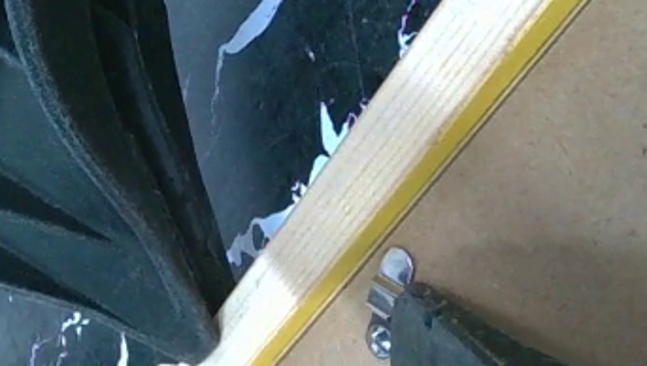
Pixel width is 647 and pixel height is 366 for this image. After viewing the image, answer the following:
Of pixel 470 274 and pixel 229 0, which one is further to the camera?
pixel 229 0

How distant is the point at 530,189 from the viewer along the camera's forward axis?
0.14 meters

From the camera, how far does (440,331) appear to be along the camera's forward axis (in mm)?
121

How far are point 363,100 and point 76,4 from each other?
0.07 metres

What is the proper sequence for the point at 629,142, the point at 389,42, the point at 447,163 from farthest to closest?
the point at 389,42, the point at 447,163, the point at 629,142

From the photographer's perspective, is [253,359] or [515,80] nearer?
[515,80]

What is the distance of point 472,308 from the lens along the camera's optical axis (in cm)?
14.7

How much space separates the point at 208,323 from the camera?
0.18 m

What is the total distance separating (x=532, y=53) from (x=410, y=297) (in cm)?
4.3

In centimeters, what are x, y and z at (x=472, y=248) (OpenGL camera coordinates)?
(2.5, -1.1, -14.7)

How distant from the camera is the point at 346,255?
15.7cm

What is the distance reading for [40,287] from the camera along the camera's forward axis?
175mm

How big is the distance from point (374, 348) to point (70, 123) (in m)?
0.07

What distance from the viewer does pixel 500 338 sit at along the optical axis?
0.378ft

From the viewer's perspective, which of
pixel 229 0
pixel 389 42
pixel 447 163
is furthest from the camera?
pixel 229 0

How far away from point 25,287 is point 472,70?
106mm

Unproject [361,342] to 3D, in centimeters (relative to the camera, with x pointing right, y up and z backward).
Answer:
(0.7, -3.2, -16.7)

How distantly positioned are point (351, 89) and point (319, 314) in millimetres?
48

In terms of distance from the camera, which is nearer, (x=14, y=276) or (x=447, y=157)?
(x=447, y=157)

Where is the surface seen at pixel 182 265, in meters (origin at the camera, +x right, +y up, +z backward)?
(-0.030, -0.017, -0.169)

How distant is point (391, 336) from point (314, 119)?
5.6 cm

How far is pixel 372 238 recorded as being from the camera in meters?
0.16

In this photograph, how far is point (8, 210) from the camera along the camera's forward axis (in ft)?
0.52
